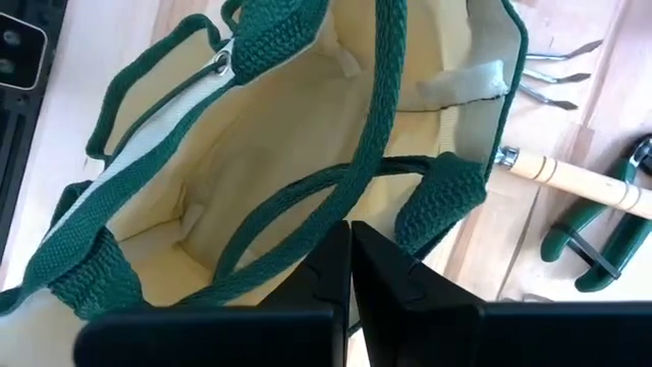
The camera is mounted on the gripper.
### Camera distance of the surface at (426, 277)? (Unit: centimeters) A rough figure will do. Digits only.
7

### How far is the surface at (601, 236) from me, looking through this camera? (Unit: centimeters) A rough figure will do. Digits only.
23

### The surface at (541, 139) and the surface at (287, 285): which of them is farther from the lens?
surface at (541, 139)

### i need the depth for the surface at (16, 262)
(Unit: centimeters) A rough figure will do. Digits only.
25

